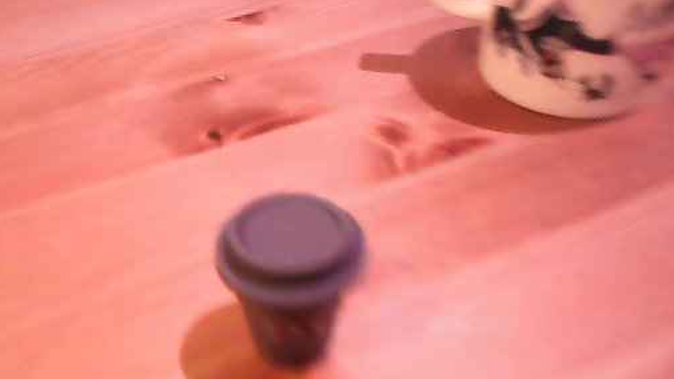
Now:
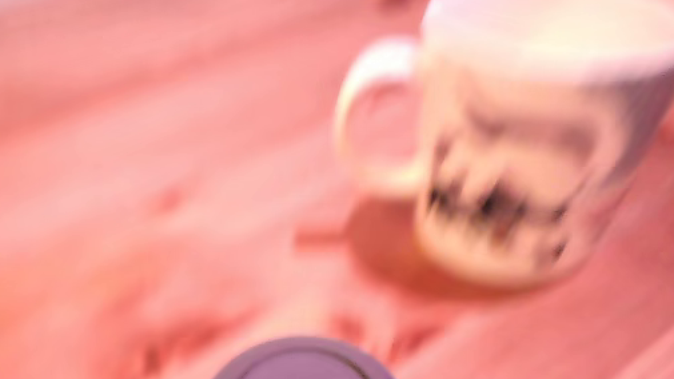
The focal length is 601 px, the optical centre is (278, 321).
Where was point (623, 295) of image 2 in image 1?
[661, 139]
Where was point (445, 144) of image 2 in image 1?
out of view
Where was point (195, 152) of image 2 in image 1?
out of view
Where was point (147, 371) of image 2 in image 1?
[210, 143]
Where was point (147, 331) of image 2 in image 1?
[214, 115]
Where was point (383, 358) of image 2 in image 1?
[420, 159]
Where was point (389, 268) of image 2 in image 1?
[443, 93]
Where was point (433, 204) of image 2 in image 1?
[496, 30]
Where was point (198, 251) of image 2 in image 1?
[269, 60]
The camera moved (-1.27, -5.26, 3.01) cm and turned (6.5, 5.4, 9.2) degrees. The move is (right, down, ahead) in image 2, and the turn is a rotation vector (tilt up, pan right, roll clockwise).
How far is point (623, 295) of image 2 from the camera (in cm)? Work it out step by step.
Match in image 1: (661, 139)
Lens distortion: small
With the camera's turn undone = (661, 139) rotated by (-6.5, -5.4, -9.2) degrees = (550, 169)
Disparity in y = 169 - 295 = -126 px
Pixels from centre = 169 - 321 = -152 px
Depth = (focal length * move down - pixels from centre * move ahead) / disparity = (601 * (-5.26) - (-152) * 3.01) / (-126) = (-3161.26 - (-457.52)) / (-126) = -2703.74 / (-126) = 21.5 cm
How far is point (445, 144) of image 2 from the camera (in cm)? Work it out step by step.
Match in image 1: out of view, so can't triangulate
Depth ≈ 20.3 cm
